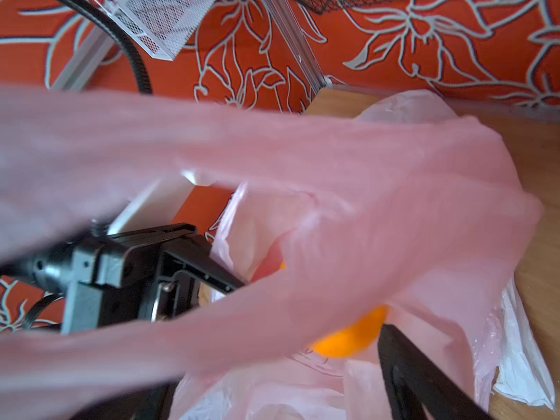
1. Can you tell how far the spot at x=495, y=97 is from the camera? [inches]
16.2 inches
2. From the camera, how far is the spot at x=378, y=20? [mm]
440 millimeters
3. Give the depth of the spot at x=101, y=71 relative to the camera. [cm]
43.8 centimeters
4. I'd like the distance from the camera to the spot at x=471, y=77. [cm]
41.1 centimeters
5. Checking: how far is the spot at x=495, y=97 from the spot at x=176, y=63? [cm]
62.2 centimeters
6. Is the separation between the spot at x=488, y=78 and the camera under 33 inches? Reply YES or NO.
YES
